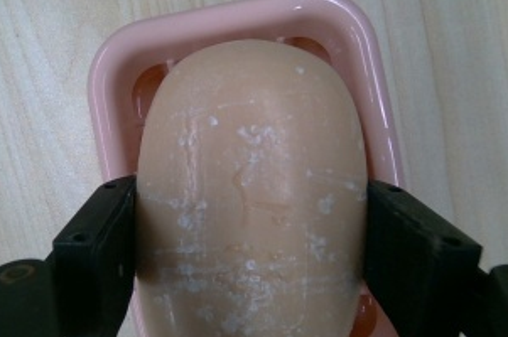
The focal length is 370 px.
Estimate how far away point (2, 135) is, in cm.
14.0
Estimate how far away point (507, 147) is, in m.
0.136
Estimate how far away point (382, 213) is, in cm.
8.0
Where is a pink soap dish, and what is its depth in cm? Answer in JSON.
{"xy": [309, 17], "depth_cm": 10.5}
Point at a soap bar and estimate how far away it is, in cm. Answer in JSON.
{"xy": [252, 176], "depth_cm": 7.4}
